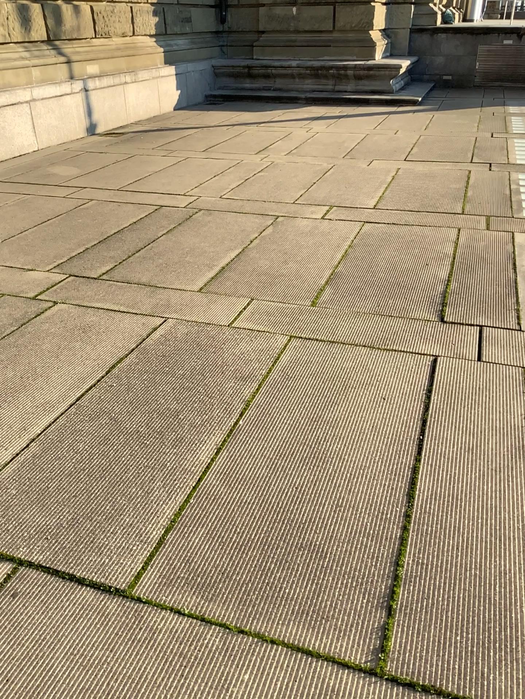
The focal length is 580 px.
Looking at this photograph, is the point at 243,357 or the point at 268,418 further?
the point at 243,357

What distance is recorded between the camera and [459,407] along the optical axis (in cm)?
247

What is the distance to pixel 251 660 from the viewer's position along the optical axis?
1507mm

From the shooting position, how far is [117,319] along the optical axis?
331cm

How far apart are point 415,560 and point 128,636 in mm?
869

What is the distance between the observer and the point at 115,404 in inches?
101

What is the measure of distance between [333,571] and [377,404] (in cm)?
93

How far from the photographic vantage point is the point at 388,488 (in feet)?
6.77

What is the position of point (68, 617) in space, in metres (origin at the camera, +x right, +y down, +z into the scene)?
(-0.54, 0.77, 1.61)

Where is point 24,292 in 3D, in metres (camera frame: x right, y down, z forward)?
(-1.52, -0.32, 3.71)

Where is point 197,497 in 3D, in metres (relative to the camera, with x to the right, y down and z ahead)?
(-0.23, 0.55, 2.06)

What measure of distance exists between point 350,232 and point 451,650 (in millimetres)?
3461

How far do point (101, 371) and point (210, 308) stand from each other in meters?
0.83

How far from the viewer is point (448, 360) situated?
111 inches

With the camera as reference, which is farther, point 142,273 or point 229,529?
point 142,273

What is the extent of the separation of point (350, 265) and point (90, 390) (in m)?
2.05

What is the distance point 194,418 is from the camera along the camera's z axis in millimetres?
2455

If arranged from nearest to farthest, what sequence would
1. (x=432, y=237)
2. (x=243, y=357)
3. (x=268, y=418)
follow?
(x=268, y=418)
(x=243, y=357)
(x=432, y=237)

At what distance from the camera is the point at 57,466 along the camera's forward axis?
220cm

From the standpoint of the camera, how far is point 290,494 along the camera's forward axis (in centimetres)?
205

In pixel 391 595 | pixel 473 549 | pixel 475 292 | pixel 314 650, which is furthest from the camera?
pixel 475 292

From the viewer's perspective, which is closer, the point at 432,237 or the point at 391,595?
the point at 391,595

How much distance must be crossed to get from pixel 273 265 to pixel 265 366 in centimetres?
133
